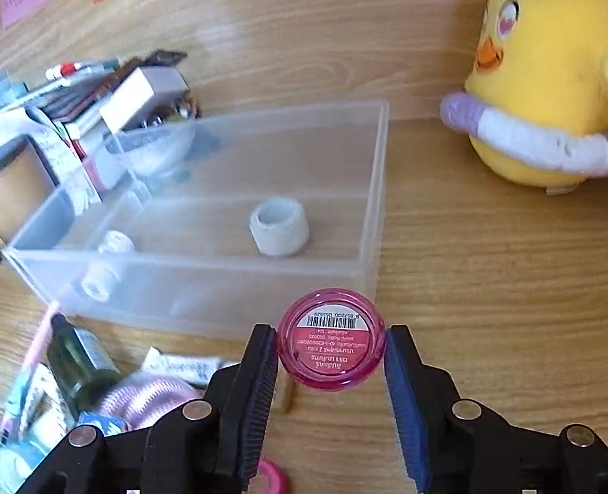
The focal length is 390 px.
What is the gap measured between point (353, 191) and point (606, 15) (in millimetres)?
234

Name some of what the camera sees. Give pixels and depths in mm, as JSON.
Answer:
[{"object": "round pink jar", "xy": [332, 348], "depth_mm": 119}, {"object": "green bottle", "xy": [82, 366], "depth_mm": 181}, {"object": "white cap", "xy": [277, 227], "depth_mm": 248}, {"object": "yellow plush chick", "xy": [547, 79], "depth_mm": 182}, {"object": "bin", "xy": [372, 178], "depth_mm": 188}]

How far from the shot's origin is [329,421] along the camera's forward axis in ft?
0.58

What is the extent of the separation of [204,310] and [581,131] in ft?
0.81

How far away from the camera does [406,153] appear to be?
0.34 metres

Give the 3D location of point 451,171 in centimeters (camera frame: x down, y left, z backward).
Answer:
(-6.3, -12.2, -30.1)

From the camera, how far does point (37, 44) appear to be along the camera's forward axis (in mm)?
375

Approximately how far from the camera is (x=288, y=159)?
30.5cm

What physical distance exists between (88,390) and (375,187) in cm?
18.5

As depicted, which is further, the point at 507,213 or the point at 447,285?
the point at 507,213

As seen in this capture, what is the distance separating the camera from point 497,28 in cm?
20.7

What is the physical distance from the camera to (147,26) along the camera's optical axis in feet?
1.16

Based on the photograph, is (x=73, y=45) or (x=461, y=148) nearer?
(x=461, y=148)

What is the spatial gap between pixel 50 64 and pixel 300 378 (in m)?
0.53

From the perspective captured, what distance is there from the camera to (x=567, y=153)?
177 millimetres

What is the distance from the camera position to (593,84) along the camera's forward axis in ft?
0.55

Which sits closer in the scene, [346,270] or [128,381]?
[346,270]

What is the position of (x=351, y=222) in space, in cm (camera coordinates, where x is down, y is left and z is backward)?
(-1.8, -3.5, -28.0)
